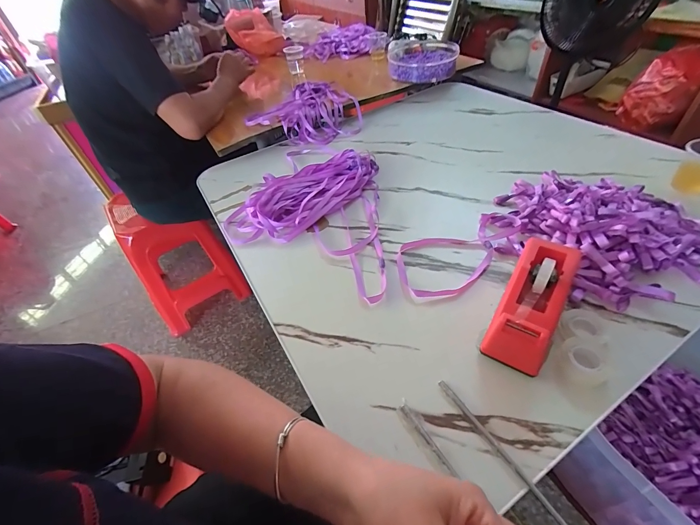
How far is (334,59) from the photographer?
1215mm

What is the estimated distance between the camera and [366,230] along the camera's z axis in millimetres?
552

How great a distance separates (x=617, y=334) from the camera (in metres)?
0.366

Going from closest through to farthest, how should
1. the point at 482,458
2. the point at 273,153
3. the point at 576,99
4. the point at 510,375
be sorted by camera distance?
the point at 482,458
the point at 510,375
the point at 273,153
the point at 576,99

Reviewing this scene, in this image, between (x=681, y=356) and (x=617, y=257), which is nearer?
(x=617, y=257)

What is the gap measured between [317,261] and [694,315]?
19.05 inches

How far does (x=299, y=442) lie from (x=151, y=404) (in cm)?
13.8

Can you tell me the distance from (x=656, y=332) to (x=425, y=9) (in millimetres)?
2643

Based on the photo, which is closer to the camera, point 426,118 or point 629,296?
point 629,296

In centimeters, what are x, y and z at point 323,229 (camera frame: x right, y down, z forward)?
(-4.7, -5.9, 56.9)

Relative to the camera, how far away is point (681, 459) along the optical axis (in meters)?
0.528

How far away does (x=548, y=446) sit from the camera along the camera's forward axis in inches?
12.04

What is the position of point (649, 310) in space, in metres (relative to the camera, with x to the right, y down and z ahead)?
(0.365, 0.058, 0.394)

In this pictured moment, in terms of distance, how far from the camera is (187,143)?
2.795 ft

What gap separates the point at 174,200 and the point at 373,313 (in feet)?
2.740

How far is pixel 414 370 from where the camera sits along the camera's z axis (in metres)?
0.370

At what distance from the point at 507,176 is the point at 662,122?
1.120 metres

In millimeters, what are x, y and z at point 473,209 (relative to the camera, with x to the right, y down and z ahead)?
(212, -91, 559)

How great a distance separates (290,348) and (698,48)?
1685mm

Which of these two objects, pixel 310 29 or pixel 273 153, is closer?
pixel 273 153

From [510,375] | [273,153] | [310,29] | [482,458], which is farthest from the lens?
[310,29]

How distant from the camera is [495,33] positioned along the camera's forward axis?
2.034m

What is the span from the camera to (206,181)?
74.4 centimetres
